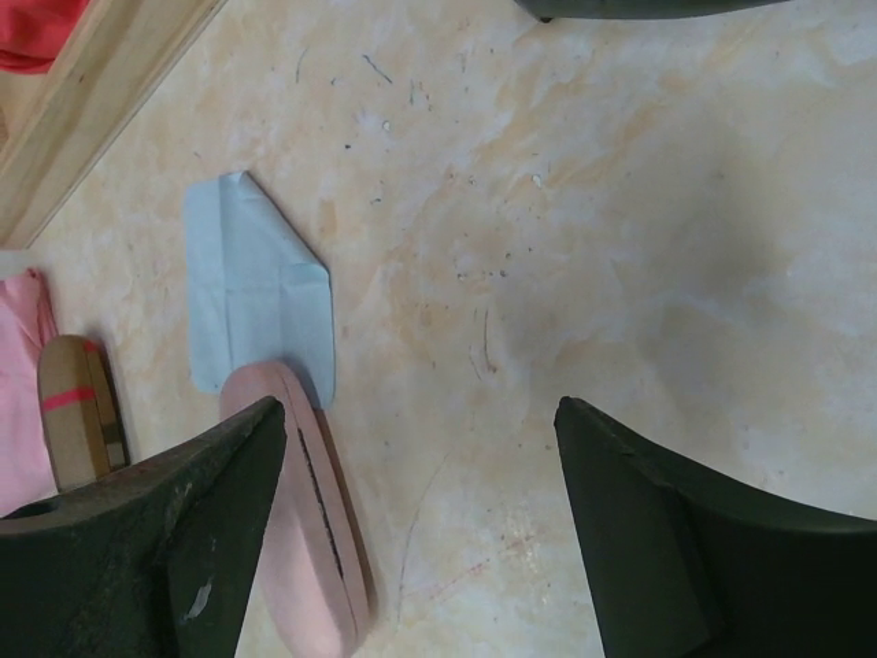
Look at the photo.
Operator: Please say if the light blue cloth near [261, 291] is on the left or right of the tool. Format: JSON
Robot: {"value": "left"}
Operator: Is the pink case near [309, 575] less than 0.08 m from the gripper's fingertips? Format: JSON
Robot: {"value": false}
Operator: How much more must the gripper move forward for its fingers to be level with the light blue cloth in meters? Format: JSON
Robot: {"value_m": 0.141}
